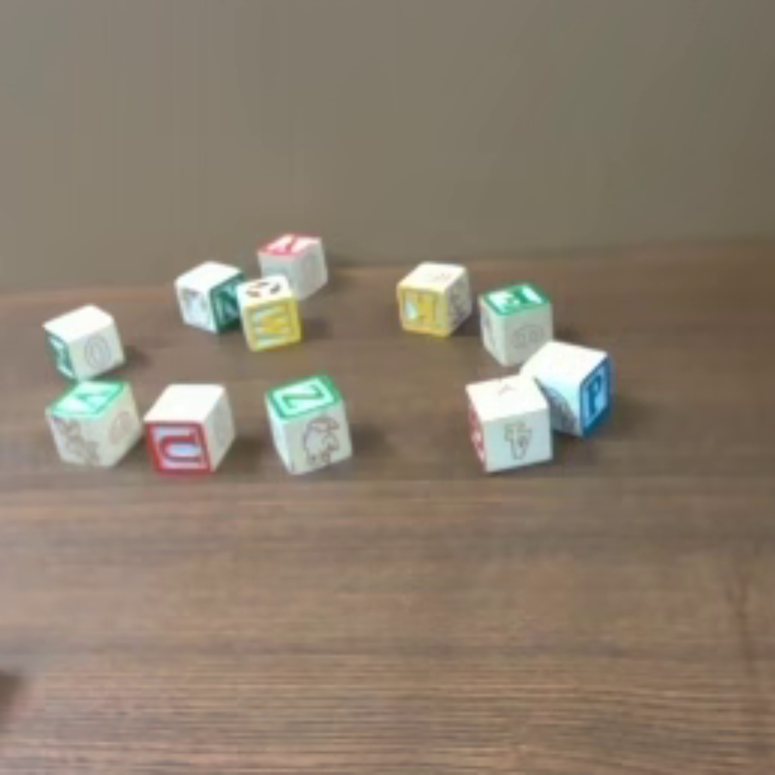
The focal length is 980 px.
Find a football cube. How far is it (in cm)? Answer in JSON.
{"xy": [566, 367], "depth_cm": 44.2}
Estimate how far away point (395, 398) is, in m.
0.49
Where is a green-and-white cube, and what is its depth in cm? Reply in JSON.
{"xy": [304, 401], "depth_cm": 44.2}
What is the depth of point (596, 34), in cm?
57.4
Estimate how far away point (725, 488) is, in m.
0.40
